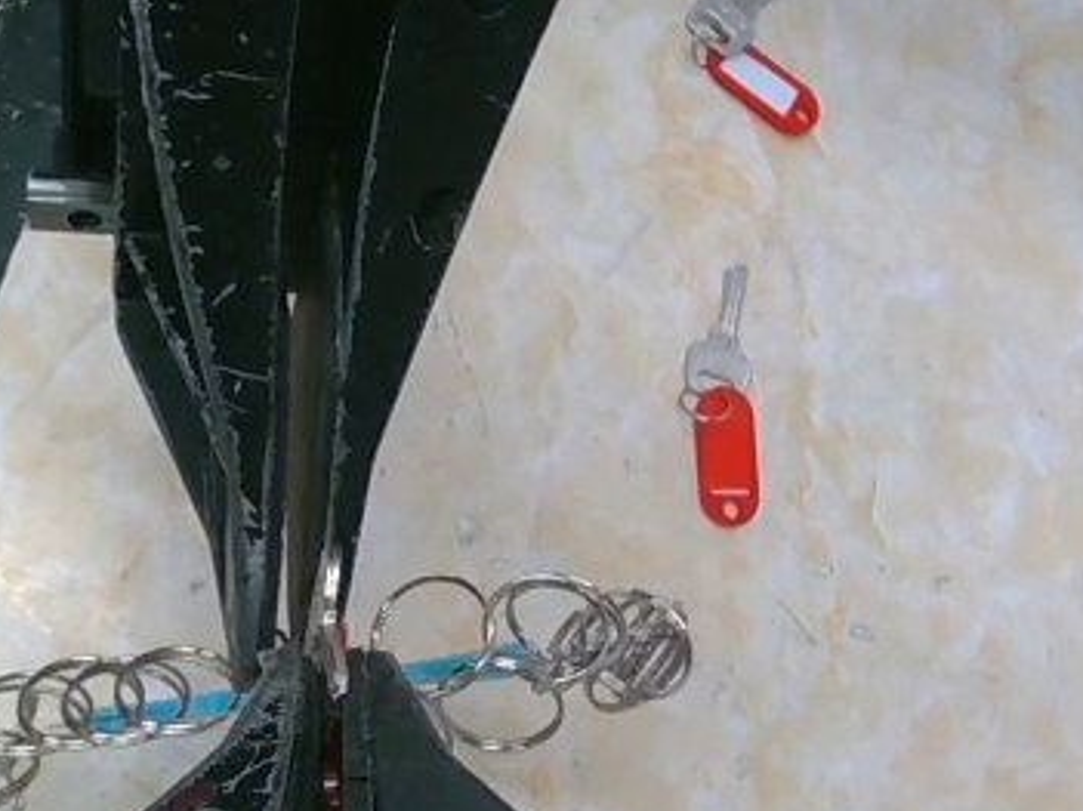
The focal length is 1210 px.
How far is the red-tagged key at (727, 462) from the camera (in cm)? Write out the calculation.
Actual span ≈ 4.8 cm
Endpoints: (723, 386), (732, 525)
Span in pixels = √((732 - 723)² + (525 - 386)²) = 139 px
Depth = focal length · actual span / span in pixels = 1210 · 4.8 / 139 = 41.8 cm
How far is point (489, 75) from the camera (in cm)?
15.9
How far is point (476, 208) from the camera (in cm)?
41.4
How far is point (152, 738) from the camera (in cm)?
36.0
